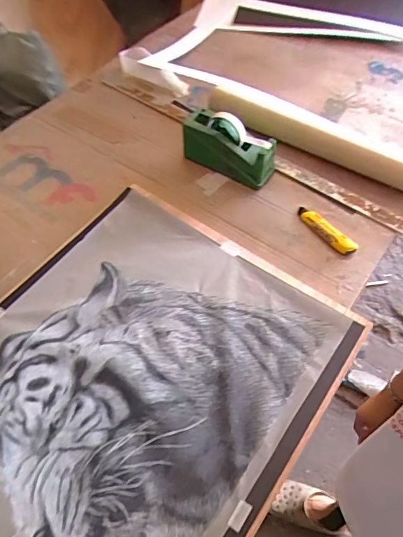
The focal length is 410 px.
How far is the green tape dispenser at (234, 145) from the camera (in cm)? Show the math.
Edge pixels: (182, 124), (275, 166)
Actual span ≈ 22.2 cm
Apparent span = √((275 - 182)² + (166 - 124)²) = 102 px
Depth = focal length × actual span / apparent span = 410 × 22.2 / 102 = 89.2 cm
